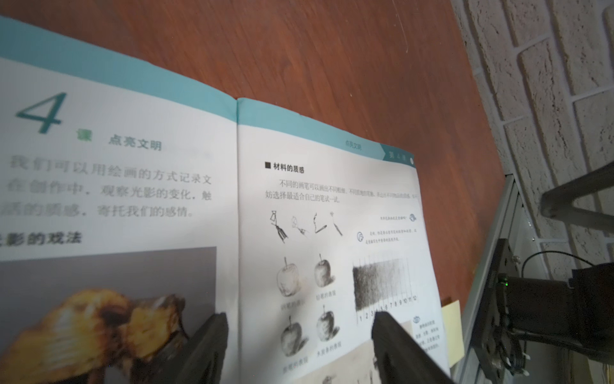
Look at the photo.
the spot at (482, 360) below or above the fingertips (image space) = Below
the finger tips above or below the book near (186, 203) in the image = Below
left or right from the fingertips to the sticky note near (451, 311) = Right
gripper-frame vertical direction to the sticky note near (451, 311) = Down
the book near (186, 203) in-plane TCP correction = Left: 0.05 m, up: 0.04 m
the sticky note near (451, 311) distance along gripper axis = 0.08 m
